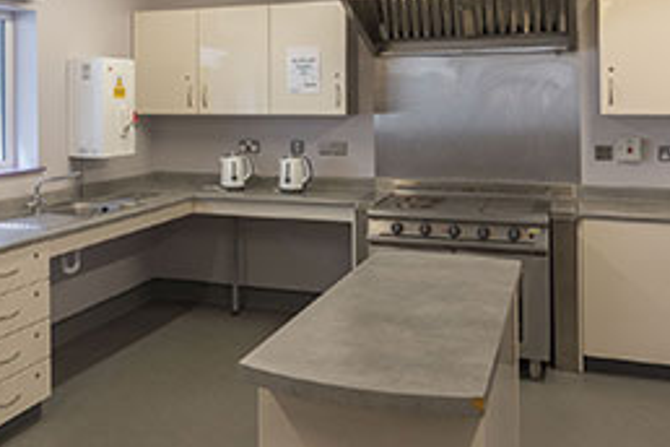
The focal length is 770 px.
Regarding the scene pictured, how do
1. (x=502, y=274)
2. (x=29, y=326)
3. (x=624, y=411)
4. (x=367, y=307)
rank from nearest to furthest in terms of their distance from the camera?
(x=367, y=307)
(x=502, y=274)
(x=29, y=326)
(x=624, y=411)

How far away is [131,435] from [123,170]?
7.98 feet

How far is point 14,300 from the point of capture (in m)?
3.30

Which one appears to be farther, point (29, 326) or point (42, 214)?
point (42, 214)

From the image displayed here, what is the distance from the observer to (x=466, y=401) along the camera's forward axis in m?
1.64

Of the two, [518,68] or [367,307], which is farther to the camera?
[518,68]

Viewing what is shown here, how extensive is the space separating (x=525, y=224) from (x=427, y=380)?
2877 mm

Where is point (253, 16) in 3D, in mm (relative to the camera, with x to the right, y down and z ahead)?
(-567, -1420, 5164)

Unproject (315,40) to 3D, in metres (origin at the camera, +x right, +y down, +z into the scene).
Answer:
(-0.14, -1.22, 5.09)

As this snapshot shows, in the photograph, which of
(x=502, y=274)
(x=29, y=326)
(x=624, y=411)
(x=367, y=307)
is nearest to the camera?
(x=367, y=307)

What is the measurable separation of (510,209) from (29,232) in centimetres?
272

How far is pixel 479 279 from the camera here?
275 cm

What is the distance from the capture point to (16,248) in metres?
3.27

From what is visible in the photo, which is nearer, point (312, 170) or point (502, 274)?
point (502, 274)

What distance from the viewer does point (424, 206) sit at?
4832 mm

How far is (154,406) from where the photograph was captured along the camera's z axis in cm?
386

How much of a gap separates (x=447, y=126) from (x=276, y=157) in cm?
125

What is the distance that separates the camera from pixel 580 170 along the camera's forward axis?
16.6 ft

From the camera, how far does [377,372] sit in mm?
1762

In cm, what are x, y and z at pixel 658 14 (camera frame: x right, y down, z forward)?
(175, -117, 455)

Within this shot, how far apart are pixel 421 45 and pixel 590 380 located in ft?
7.13

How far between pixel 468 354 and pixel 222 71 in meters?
3.77

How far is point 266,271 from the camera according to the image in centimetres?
574
